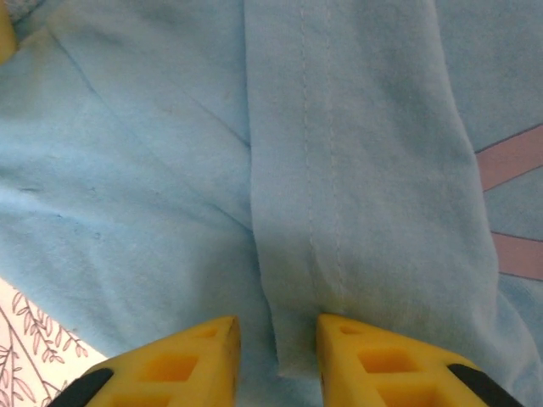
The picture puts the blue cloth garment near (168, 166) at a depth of 10cm.
